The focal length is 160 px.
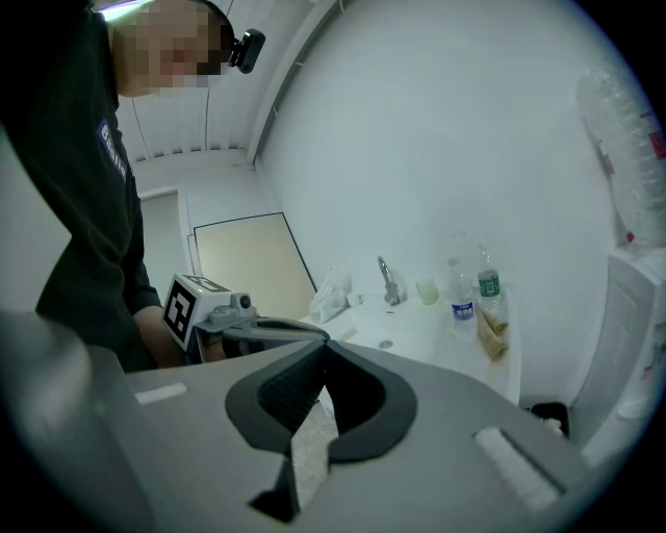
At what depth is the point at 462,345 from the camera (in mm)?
319

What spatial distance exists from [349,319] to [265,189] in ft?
5.95

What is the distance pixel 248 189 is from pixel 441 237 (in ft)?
6.93

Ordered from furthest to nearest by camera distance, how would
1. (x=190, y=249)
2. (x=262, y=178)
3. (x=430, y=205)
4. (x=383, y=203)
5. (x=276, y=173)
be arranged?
1. (x=262, y=178)
2. (x=276, y=173)
3. (x=190, y=249)
4. (x=383, y=203)
5. (x=430, y=205)

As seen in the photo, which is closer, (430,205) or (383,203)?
(430,205)

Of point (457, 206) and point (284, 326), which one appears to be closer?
point (284, 326)

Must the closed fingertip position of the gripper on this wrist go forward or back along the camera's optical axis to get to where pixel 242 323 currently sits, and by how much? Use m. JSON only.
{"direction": "forward", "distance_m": 0.054}

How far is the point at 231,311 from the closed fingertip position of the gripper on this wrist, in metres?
0.12

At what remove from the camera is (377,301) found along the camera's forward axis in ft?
2.90

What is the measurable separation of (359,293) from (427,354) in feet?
1.98

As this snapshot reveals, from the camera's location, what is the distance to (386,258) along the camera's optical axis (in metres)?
0.82

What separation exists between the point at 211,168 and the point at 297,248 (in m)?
1.64

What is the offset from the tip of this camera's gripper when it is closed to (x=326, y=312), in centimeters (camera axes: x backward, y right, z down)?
(-78.3, -2.1, 24.4)

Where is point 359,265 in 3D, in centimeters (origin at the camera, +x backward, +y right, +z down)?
(-99.0, 18.2, 2.6)

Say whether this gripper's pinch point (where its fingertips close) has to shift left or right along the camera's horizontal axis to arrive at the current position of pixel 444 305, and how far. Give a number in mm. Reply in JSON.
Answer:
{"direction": "right", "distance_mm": 476}

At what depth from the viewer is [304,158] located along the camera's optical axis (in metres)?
1.13

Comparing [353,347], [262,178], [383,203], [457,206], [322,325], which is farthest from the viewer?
[262,178]

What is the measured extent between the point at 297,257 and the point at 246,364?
152.7 centimetres

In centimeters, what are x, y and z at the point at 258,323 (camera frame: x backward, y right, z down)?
(-17.7, -9.0, 7.6)

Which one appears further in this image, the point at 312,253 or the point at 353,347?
the point at 312,253

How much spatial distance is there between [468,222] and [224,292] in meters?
0.74

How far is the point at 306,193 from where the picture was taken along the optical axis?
1230mm

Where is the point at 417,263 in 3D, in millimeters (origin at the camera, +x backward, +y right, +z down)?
(-685, 409, 9)

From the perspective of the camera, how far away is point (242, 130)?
1.49 metres

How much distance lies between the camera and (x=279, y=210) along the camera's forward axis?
1.72 metres

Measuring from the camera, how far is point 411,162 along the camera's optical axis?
1.872ft

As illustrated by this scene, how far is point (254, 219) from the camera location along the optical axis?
4.873 feet
